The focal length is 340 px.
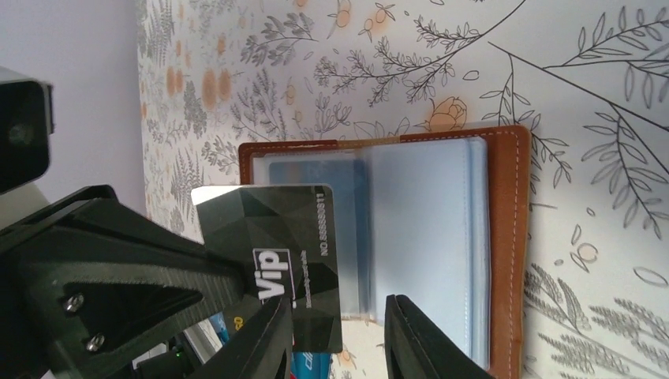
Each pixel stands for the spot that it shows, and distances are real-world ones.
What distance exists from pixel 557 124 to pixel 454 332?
9.4 centimetres

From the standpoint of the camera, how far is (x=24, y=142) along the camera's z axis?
0.131m

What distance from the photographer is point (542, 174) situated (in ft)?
0.401

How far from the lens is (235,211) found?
133 mm

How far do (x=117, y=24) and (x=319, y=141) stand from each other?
0.621 m

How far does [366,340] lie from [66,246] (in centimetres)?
15.9

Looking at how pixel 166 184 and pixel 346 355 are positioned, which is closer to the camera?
pixel 346 355

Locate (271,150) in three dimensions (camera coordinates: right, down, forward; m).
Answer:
(-0.036, -0.024, 0.192)

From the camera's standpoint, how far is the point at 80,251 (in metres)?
0.129

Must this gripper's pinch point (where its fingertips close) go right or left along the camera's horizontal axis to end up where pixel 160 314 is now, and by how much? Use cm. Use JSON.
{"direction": "left", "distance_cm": 7.9}

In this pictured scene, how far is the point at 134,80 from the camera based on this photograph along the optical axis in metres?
0.632

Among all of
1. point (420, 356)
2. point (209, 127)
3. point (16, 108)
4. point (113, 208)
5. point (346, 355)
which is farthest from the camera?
point (209, 127)

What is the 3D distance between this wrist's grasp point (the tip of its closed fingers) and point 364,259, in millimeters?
88

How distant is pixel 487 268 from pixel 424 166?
0.050 meters

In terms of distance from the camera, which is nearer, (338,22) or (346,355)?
(338,22)

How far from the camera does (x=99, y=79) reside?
60.0cm

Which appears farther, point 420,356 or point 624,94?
point 624,94

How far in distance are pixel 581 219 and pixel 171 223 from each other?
0.540m

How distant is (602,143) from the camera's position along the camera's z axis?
10.8cm

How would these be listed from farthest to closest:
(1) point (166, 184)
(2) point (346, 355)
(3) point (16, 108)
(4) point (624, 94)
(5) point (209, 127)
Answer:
(1) point (166, 184) > (5) point (209, 127) > (2) point (346, 355) > (3) point (16, 108) > (4) point (624, 94)

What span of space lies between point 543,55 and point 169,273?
0.162m

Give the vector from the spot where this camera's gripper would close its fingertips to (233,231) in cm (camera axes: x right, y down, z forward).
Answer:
(-4.3, -1.8, 4.0)

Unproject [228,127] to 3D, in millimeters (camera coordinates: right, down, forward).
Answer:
(-105, -63, 330)

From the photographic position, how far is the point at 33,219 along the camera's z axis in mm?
146

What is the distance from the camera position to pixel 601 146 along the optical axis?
0.108 metres

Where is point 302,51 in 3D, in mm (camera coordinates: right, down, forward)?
(-22, -94, 225)

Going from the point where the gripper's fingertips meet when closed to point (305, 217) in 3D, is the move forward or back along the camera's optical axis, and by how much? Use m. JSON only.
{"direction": "forward", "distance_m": 0.038}
